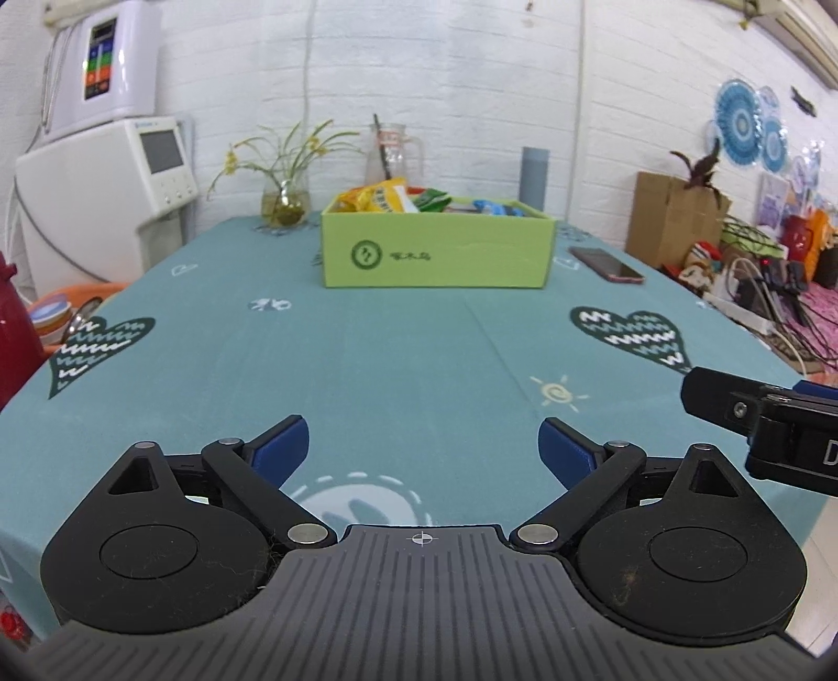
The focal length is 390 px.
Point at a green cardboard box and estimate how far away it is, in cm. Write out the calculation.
Position in the image: (367, 249)
Edge pixels: (321, 244), (553, 244)
Apparent span = 553 − 321 = 232 px
Real span ≈ 28.0 cm
Distance from the camera = focal length × real span / apparent span = 390 × 28.0 / 232 = 47.1 cm
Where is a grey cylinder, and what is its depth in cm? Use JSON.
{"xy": [533, 159], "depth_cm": 74.7}
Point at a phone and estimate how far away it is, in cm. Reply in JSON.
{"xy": [601, 261], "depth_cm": 61.0}
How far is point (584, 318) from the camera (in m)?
0.42
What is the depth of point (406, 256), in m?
0.45
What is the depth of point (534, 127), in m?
0.86
